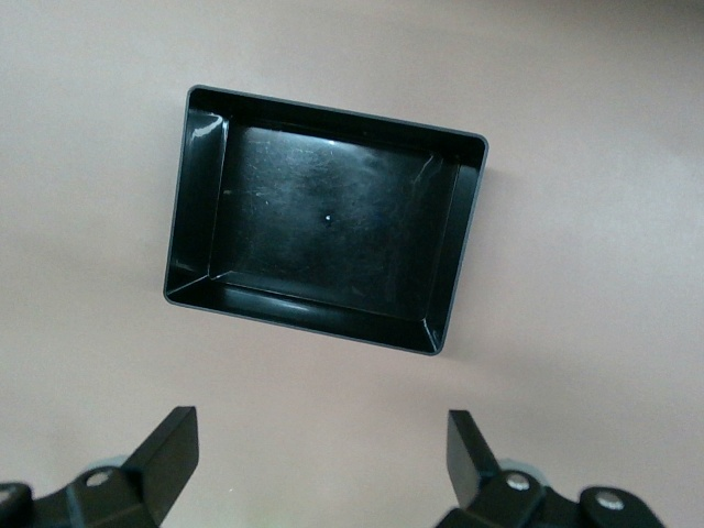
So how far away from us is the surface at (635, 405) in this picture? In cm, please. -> Depth: 56.8 cm.
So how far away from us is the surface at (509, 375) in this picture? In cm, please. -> Depth: 57.3 cm.
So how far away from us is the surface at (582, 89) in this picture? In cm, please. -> Depth: 52.0 cm.
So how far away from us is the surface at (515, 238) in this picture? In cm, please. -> Depth: 55.0 cm.
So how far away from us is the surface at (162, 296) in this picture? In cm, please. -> Depth: 59.1 cm.
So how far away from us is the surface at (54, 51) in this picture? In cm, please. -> Depth: 55.4 cm.
